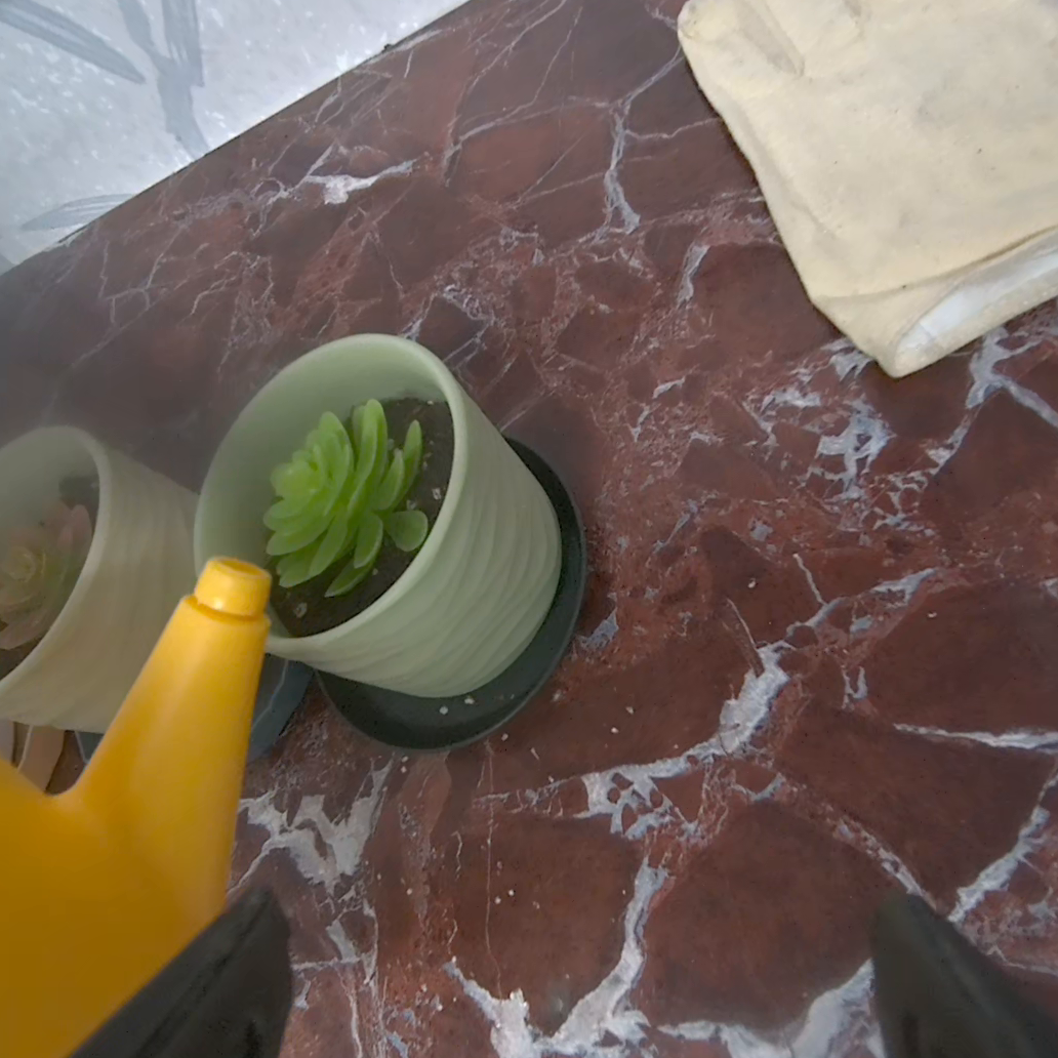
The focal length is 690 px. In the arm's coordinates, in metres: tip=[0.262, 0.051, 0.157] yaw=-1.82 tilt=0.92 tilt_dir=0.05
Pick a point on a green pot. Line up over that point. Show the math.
Green pot: at (452, 619)
Spot straight below the gripper: (750, 874)
Gap right in the picture ≈ -0.077 m
Gap up in the picture ≈ 0.069 m
Picture right, in the arm's axes = (cos(yaw), sin(yaw)) = (cos(-1.82), sin(-1.82)) = (-0.247, -0.969)
Picture up, in the arm's axes = (-sin(yaw), cos(yaw)) = (0.969, -0.247)
Move = gap right × picture right + gap up × picture up = -0.077 × (-0.247, -0.969) + 0.069 × (0.969, -0.247) = (0.086, 0.058) m
New position = tip + move = (0.262, 0.051) + (0.086, 0.058) = (0.348, 0.109) m
Distance to move = √(0.086² + 0.058²) = 0.104 m
Lined up before moving (within 0.02 m)? 0.104 ≥ 0.02, so no
